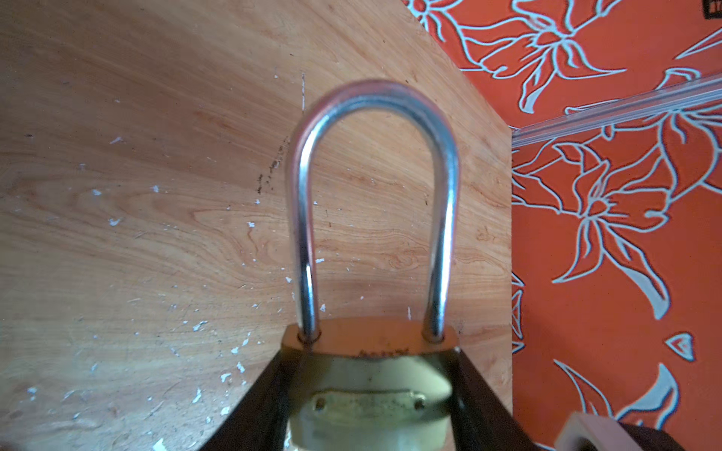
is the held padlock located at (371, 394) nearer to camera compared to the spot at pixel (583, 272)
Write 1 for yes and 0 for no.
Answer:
1
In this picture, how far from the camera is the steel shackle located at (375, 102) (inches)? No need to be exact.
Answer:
3 in
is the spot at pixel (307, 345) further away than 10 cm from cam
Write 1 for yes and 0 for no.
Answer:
0
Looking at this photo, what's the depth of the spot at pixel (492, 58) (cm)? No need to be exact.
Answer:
48 cm
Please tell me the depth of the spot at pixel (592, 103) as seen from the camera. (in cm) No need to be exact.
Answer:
57 cm
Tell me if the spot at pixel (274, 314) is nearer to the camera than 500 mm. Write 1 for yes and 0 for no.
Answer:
1
